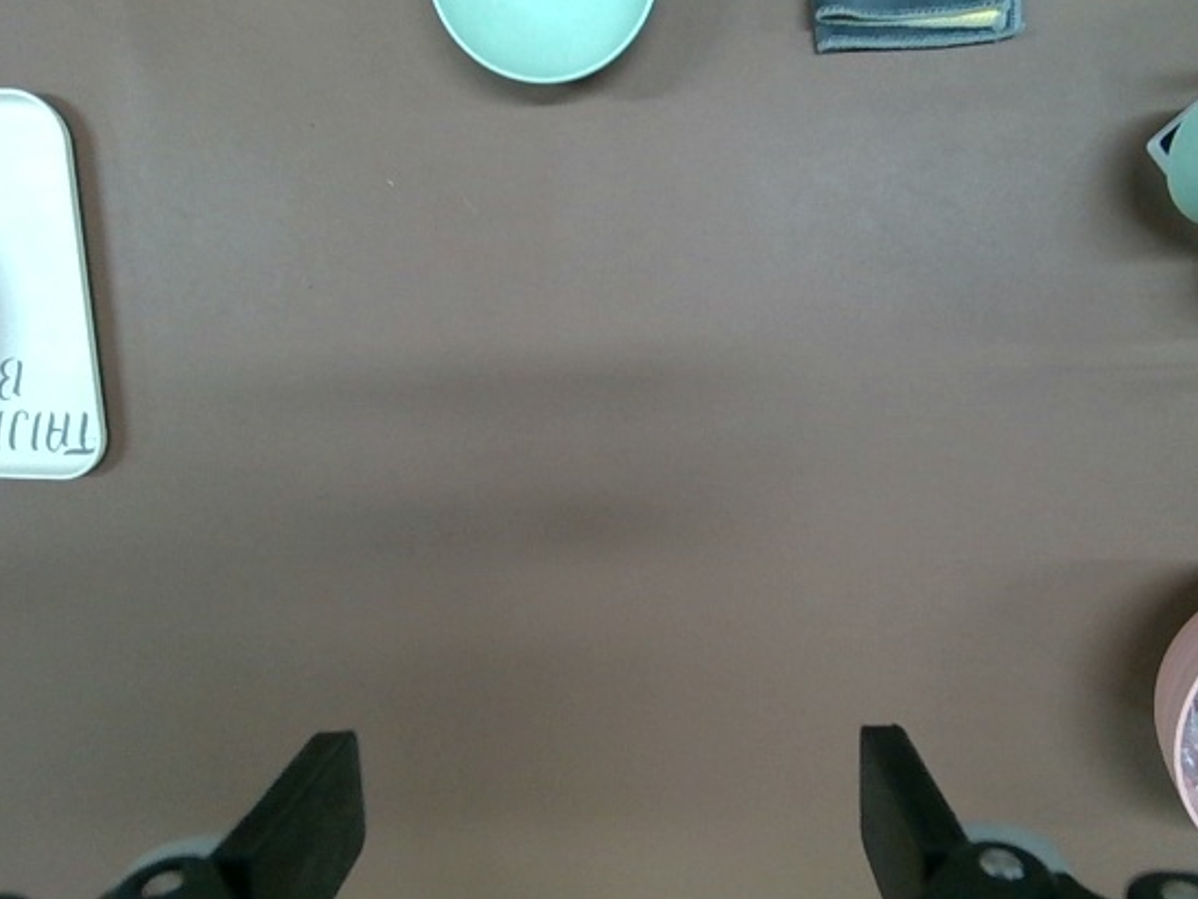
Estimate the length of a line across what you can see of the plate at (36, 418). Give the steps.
Real size ≈ 26.6 cm
Opposite edges: (36, 97), (36, 477)
Size in pixels = 477 - 97 = 380 px
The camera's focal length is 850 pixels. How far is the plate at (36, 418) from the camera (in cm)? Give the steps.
Distance = focal length · real size / size in pixels = 850 · 26.6 / 380 = 59.5 cm
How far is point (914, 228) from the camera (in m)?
0.541
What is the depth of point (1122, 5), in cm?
50.7
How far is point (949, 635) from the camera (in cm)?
58.9
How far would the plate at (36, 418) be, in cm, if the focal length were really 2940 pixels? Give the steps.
Distance = focal length · real size / size in pixels = 2940 · 26.6 / 380 = 205.8 cm
